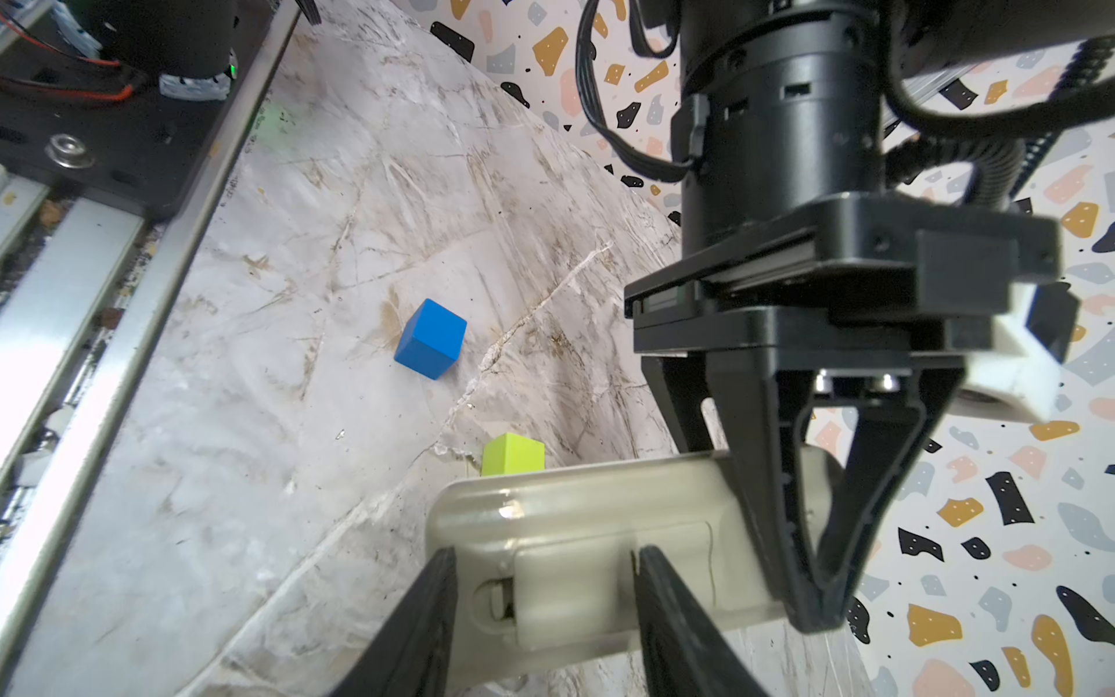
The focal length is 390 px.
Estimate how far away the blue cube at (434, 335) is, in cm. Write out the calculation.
True size ≈ 4.1 cm
Edges: (416, 371), (448, 310)
Size in the image = sqrt((448 - 416)^2 + (371 - 310)^2) = 69 px
Distance from the camera = focal length * true size / size in the image = 390 * 4.1 / 69 = 23.2 cm
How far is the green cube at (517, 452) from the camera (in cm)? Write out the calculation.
True size ≈ 3.8 cm
Edges: (482, 455), (544, 451)
Size in the image = sqrt((544 - 482)^2 + (455 - 451)^2) = 62 px
Distance from the camera = focal length * true size / size in the image = 390 * 3.8 / 62 = 23.9 cm
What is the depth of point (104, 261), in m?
0.172
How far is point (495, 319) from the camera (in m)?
0.313
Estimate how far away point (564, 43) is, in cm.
52.2
